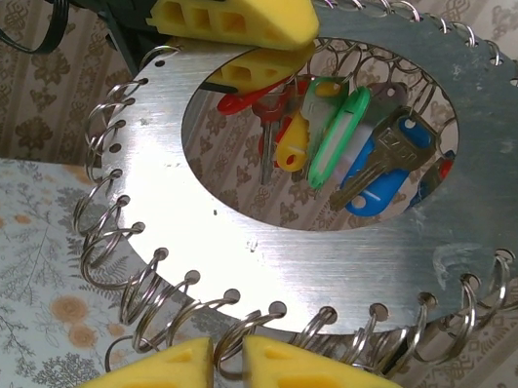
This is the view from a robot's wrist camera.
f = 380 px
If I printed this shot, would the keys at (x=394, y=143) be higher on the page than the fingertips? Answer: yes
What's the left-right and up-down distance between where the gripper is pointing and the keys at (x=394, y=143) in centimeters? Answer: 6.8 right and 3.1 up
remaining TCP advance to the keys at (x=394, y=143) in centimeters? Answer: 8.0
